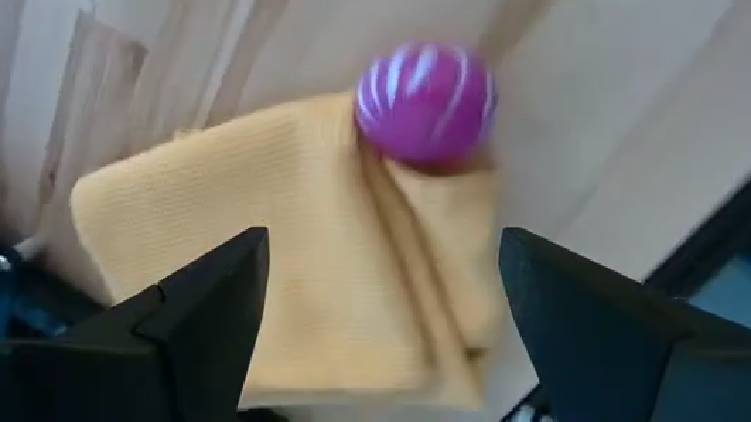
The gap from the gripper tips to the cloth near (279, 252) is around 13 centimeters.
